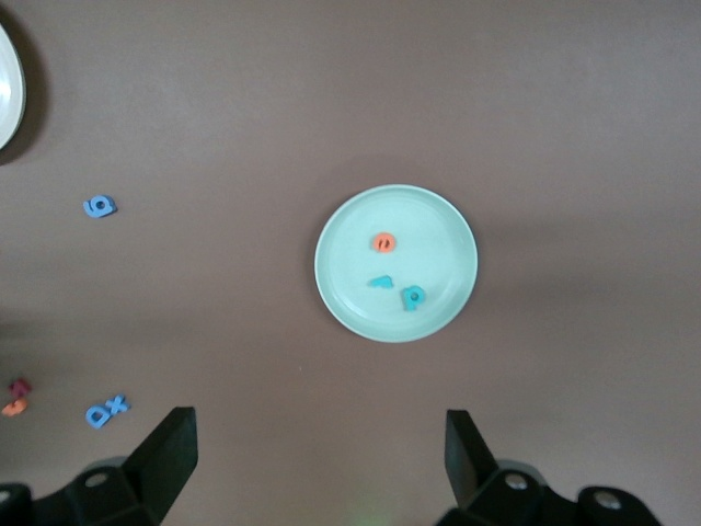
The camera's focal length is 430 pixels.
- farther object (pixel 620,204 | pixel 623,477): Pixel 623,477.
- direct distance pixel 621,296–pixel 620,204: 0.122 metres.
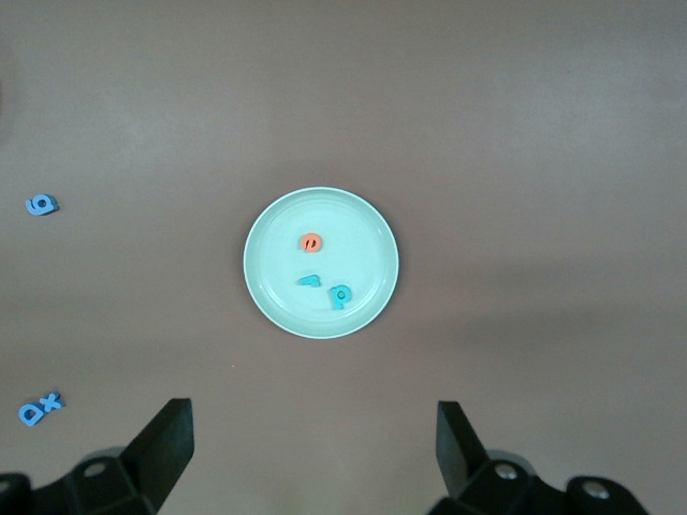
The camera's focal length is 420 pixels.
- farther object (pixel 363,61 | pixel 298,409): Pixel 298,409.
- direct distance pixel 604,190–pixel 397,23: 0.345 metres.
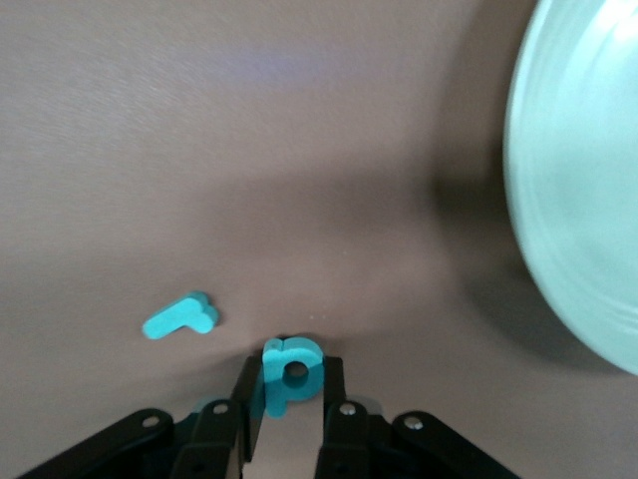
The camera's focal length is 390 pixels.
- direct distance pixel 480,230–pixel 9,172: 0.181 metres.
